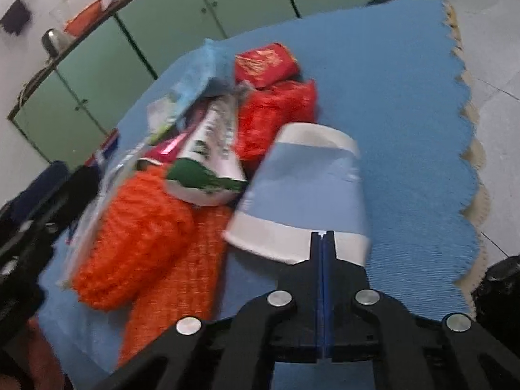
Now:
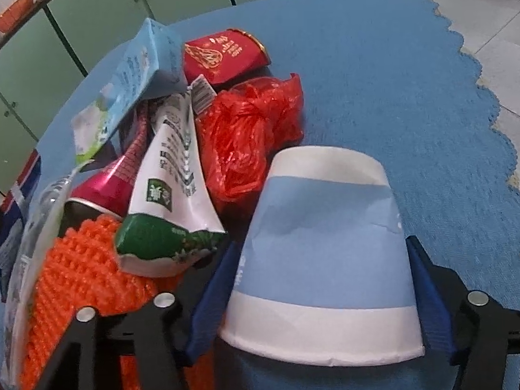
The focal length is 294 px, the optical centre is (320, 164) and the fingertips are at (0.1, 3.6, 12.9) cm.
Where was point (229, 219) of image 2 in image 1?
[248, 173]
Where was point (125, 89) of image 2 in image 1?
[190, 88]
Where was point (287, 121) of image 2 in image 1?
[300, 113]
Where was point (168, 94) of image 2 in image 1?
[221, 94]
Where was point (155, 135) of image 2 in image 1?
[205, 118]
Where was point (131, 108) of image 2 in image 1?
[193, 102]
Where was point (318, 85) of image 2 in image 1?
[339, 88]
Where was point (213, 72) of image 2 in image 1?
[257, 78]
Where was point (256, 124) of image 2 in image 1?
[270, 112]
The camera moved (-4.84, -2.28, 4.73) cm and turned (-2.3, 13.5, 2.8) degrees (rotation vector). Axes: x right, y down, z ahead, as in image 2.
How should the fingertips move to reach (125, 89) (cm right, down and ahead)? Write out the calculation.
Match in image 1: (190, 88)
Lens distortion: too large to triangulate
Depth ≈ 14.9 cm
Right of the camera ≈ -12.2 cm
Down from the camera ≈ -4.6 cm
Offset = (right, down, depth) - fingertips = (-12.2, -4.6, 14.9) - (0.1, 3.6, 12.9) = (-12.3, -8.2, 2.0) cm
Between the fingers? no
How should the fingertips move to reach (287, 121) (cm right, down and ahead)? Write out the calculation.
Match in image 1: (300, 113)
Lens distortion: small
Corrected for the turn = (300, 113) rotated by (2.3, -13.5, -2.8) degrees = (224, 101)
Shift in x = 224 - 287 = -63 px
Pixels from centre = 224 - 320 = -96 px
Depth = (focal length · move right - pixels from centre · move ahead) / shift = (294 · (-4.84) - (-96) · 4.73) / (-63) = (-1422.96 - (-454.08)) / (-63) = -968.88 / (-63) = 15.4 cm
Right of the camera = (x - centre x) · depth / focal length = (287 - 320) · 15.4 / 294 = -1.7 cm
Down from the camera = (y - centre y) · depth / focal length = (121 - 164) · 15.4 / 294 = -2.3 cm
Offset = (right, down, depth) - fingertips = (-1.7, -2.3, 15.4) - (0.1, 3.6, 12.9) = (-1.8, -5.9, 2.5) cm
Between the fingers? no
